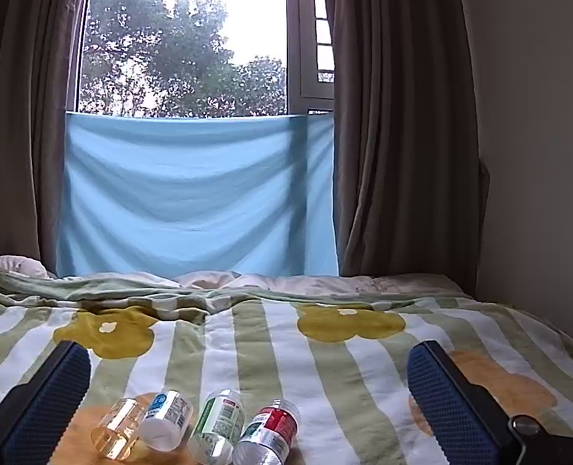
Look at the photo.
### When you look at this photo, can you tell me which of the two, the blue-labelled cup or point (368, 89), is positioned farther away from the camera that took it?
point (368, 89)

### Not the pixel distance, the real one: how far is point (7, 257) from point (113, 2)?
42.9 inches

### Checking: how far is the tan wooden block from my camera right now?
I don't see any tan wooden block in this image.

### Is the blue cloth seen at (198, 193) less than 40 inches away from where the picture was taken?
no

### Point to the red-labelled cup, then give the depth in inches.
(268, 440), 15.8 inches

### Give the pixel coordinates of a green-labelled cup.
(219, 427)

